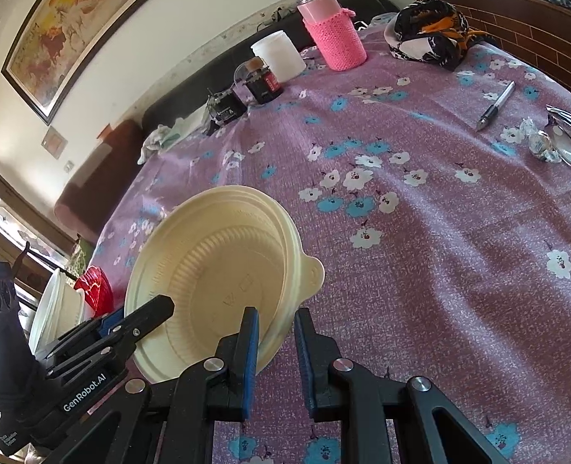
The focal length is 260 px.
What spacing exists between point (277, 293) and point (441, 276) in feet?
0.343

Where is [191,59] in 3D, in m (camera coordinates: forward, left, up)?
(1.432, 0.636, 1.235)

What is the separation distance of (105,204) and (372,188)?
5.344ft

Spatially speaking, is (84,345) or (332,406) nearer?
(332,406)

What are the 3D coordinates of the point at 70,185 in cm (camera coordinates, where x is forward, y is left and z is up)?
(110.5, 125.7, 30.2)

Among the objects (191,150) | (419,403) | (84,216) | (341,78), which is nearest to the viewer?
(419,403)

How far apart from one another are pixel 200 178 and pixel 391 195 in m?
0.296

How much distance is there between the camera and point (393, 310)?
13.5 cm

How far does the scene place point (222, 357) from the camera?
0.082m

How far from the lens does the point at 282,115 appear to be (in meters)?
0.366

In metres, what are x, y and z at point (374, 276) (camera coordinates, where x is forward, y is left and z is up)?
(0.154, -0.056, -0.028)

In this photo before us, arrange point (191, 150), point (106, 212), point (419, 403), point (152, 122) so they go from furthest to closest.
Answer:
point (152, 122), point (106, 212), point (191, 150), point (419, 403)

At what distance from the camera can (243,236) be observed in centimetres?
19.6

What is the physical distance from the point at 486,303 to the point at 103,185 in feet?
5.821

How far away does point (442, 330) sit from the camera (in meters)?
0.111

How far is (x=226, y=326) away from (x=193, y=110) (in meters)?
1.713

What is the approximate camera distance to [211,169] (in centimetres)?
38.0

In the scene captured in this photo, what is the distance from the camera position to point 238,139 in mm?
382

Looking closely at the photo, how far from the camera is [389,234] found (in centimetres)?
16.7

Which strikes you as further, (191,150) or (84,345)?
(191,150)

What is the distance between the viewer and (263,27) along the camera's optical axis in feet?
4.249

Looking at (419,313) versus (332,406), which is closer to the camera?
(332,406)

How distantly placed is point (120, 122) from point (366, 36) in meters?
2.045
